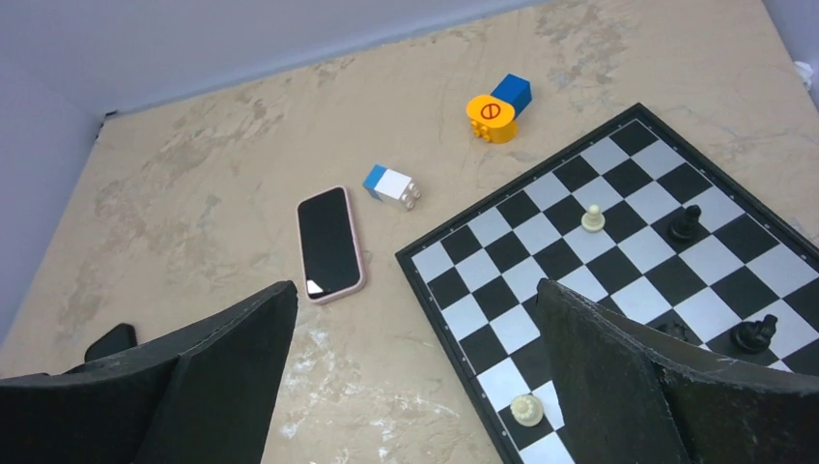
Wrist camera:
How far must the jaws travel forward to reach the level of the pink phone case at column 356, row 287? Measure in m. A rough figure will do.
0.21m more.
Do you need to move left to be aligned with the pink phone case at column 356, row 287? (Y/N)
Y.
